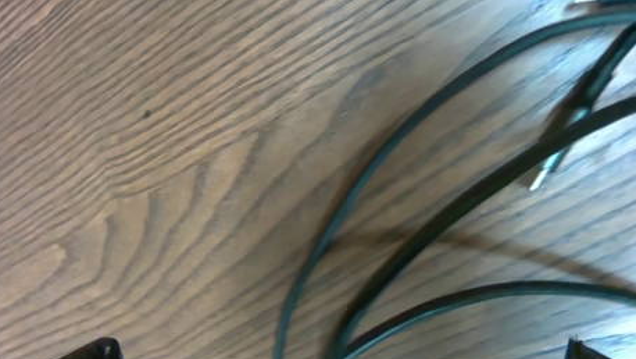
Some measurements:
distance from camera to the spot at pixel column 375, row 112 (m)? I'd estimate 0.168 m.
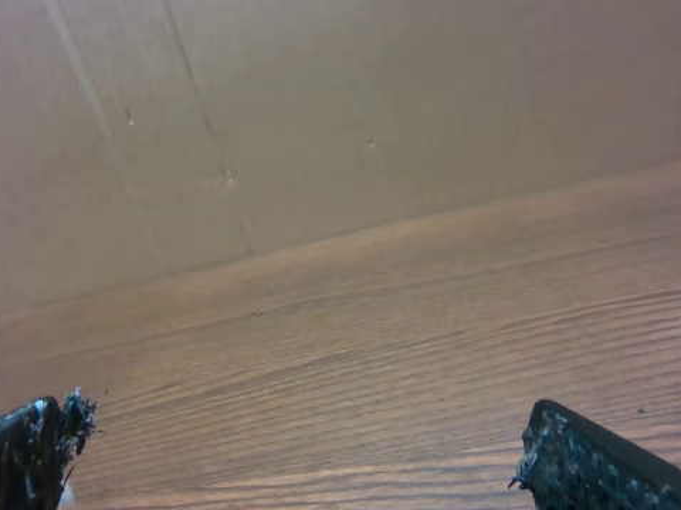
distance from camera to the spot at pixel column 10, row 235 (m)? I'd estimate 0.640 m.
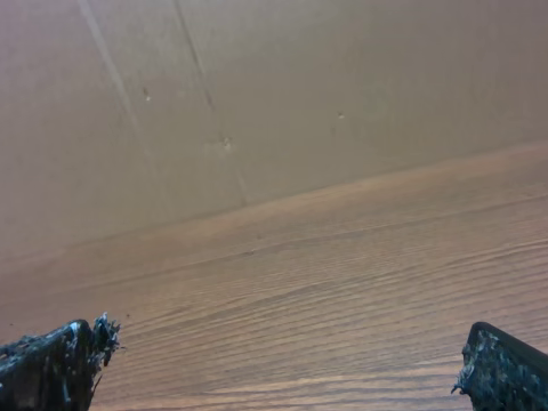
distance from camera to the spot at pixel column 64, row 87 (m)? I'd estimate 0.609 m.
